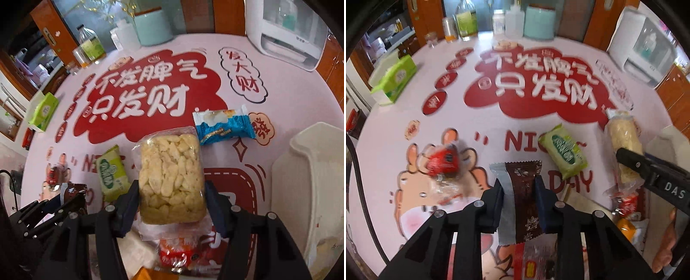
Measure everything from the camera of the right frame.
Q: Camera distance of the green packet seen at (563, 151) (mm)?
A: 158 mm
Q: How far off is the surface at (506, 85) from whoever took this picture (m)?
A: 0.225 m
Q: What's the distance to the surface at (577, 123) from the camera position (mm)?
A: 199 mm
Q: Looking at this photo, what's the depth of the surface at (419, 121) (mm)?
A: 188 mm
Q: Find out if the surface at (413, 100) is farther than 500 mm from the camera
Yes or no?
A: No
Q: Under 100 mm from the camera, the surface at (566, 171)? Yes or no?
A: No
